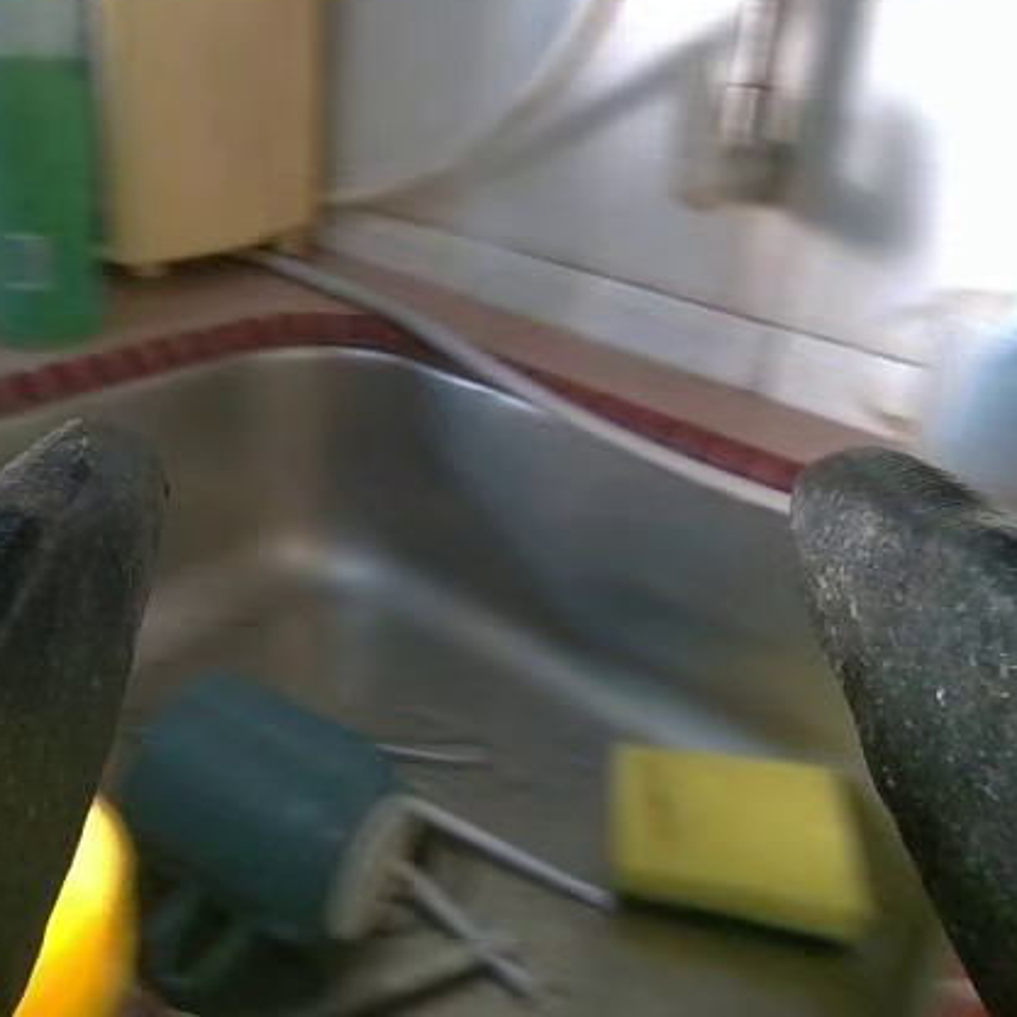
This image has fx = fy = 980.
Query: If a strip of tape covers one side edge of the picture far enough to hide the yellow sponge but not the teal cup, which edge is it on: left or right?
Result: right
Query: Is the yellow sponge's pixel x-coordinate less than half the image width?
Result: no
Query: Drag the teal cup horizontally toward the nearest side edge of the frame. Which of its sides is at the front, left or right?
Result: left
